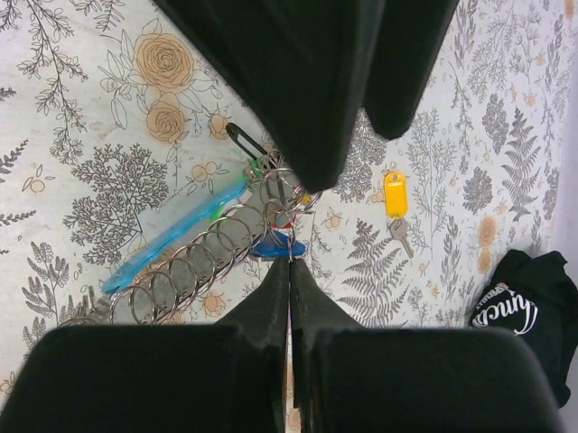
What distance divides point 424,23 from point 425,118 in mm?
292

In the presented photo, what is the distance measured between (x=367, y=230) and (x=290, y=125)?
0.914 feet

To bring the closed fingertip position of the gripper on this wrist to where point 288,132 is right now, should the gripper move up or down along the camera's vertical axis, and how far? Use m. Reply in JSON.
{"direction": "up", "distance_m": 0.041}

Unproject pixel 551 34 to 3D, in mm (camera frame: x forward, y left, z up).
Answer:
(484, -358, 258)

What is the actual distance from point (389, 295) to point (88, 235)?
29.1 centimetres

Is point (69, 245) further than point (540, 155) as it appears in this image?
No

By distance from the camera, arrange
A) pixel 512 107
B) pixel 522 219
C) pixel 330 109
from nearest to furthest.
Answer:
pixel 330 109 < pixel 512 107 < pixel 522 219

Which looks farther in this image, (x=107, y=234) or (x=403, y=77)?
(x=107, y=234)

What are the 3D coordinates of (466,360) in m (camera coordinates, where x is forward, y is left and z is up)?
(0.032, -0.016, -0.013)

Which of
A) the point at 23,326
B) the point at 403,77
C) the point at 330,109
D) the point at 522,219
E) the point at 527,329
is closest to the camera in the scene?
the point at 330,109

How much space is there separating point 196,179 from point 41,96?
0.106 metres

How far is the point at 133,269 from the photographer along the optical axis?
0.795 feet

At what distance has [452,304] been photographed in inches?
17.38

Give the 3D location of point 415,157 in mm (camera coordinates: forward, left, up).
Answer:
(377, -132, 68)

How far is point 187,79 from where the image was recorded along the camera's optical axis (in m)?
0.252

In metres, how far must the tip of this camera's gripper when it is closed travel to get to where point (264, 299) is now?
0.054

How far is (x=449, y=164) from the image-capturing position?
40.6 cm

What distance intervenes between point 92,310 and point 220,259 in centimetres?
13.9

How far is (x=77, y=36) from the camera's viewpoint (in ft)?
0.710

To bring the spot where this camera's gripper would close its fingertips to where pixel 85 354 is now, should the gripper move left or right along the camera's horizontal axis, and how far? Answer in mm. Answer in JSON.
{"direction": "left", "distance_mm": 19}

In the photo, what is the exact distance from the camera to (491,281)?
18.61 inches

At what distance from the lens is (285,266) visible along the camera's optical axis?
127mm

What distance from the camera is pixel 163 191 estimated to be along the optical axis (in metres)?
0.253

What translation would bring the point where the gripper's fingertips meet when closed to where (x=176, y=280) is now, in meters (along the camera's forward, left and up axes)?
(0.010, 0.052, -0.008)

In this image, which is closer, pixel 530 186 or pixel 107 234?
pixel 107 234

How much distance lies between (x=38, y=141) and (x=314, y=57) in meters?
0.212

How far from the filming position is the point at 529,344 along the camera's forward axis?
1.406 ft
